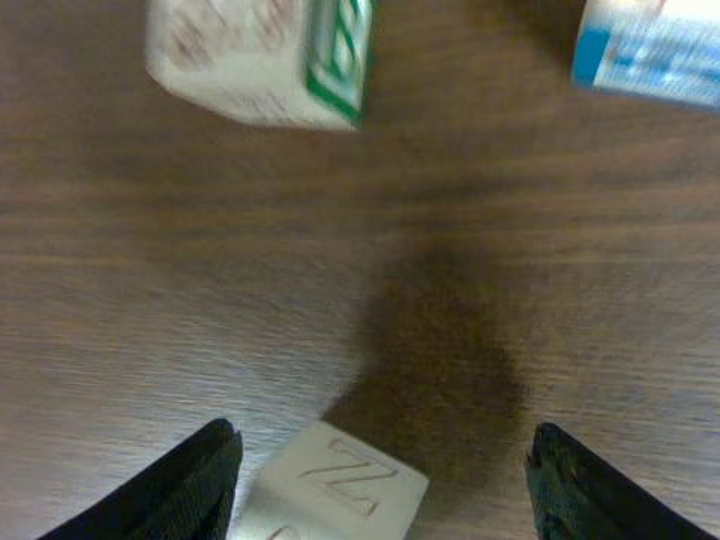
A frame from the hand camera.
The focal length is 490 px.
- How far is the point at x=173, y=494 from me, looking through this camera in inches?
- 2.7 in
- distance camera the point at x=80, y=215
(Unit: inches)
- 6.2 in
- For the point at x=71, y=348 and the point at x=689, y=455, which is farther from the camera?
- the point at x=71, y=348
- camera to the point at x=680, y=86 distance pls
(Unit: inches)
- 3.5 in
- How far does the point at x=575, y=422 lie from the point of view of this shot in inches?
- 4.3 in
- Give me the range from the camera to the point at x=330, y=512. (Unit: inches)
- 3.7 in
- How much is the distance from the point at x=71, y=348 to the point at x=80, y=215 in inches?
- 1.7 in
